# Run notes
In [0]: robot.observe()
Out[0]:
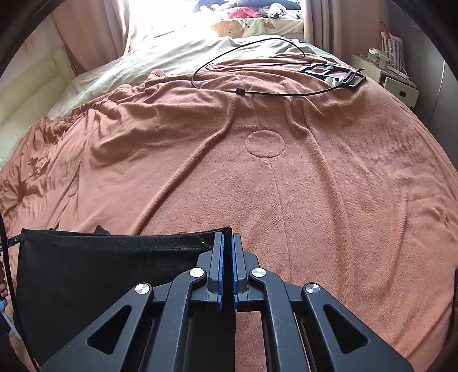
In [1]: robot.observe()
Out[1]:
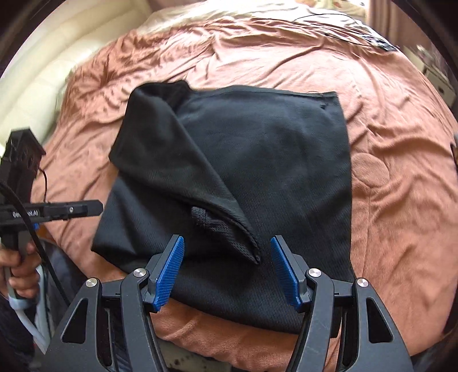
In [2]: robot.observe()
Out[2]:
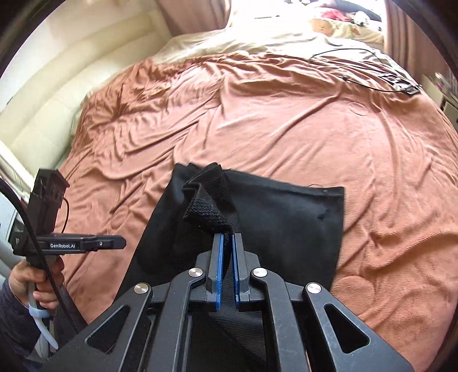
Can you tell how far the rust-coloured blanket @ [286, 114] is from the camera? around 34.3 centimetres
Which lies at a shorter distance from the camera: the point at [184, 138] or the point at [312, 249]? the point at [312, 249]
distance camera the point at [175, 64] around 72.7 centimetres
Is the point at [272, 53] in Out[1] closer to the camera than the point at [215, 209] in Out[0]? no
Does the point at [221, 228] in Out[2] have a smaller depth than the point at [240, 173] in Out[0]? yes
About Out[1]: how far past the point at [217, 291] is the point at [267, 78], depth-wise around 14.5 centimetres
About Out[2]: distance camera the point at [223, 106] around 42.8 centimetres
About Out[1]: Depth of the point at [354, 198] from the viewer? around 17.8 centimetres
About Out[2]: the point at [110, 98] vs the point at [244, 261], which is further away the point at [110, 98]
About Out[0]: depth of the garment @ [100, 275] around 13.4 centimetres
